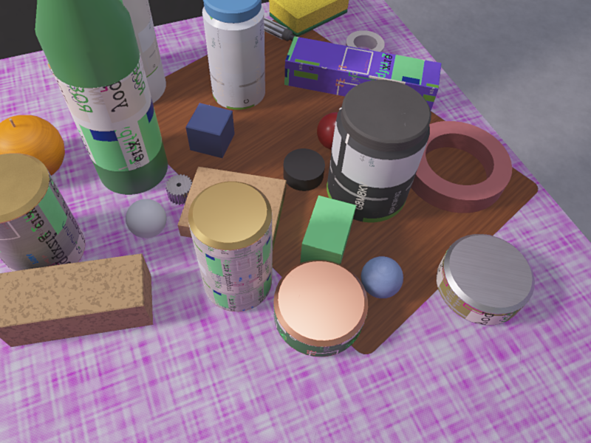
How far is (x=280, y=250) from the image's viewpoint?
52.8 cm

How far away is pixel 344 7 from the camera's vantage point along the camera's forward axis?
744mm

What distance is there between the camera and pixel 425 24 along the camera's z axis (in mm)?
2161

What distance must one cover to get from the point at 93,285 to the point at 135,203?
9.6 centimetres

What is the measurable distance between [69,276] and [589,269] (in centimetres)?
50.6

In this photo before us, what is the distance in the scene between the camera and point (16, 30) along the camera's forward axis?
0.905 meters

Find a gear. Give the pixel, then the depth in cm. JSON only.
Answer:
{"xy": [178, 188], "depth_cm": 54.5}

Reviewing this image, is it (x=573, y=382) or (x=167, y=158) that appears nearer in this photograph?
(x=573, y=382)

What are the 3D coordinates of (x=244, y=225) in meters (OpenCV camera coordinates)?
(-0.039, 0.003, 0.398)

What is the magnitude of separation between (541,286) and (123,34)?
0.453 metres

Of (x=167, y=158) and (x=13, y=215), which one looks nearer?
(x=13, y=215)

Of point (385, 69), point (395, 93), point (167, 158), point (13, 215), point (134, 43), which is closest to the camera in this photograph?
point (13, 215)

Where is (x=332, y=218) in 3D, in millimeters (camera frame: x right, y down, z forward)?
(36, -3, 497)

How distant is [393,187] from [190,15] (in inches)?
27.79

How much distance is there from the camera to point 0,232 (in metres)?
0.420

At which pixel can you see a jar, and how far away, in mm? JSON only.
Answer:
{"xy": [377, 148], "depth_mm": 454}

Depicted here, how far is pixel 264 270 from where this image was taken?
44.7 centimetres

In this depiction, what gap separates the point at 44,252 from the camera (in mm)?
461

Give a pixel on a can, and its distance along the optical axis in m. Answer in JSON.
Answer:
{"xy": [484, 279], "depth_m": 0.478}

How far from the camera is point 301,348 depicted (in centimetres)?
45.6
